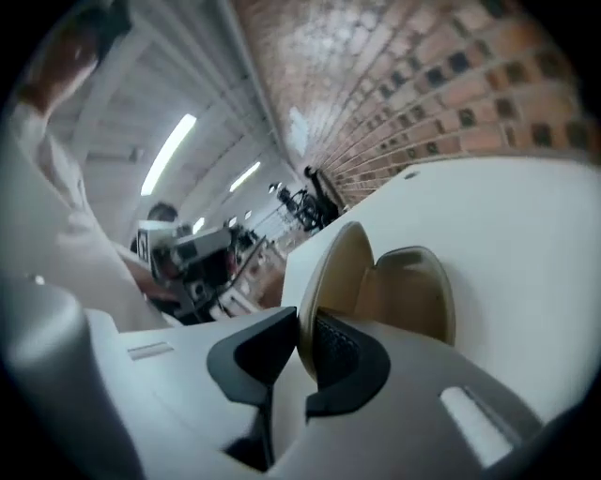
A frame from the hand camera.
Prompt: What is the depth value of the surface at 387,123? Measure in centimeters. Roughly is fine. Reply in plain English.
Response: Measured from the camera, the surface at 387,123 is 40 cm away.

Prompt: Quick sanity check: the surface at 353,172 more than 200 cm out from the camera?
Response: No.

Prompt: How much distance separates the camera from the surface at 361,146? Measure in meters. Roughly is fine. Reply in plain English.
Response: The surface at 361,146 lies at roughly 0.68 m from the camera.

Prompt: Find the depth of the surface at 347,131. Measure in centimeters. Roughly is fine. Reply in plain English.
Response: The distance from the camera to the surface at 347,131 is 67 cm.

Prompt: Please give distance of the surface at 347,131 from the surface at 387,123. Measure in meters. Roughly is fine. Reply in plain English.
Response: Measured point to point, the surface at 347,131 and the surface at 387,123 are 0.33 m apart.

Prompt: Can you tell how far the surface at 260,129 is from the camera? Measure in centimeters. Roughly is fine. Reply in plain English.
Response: From the lens, the surface at 260,129 is about 269 cm away.

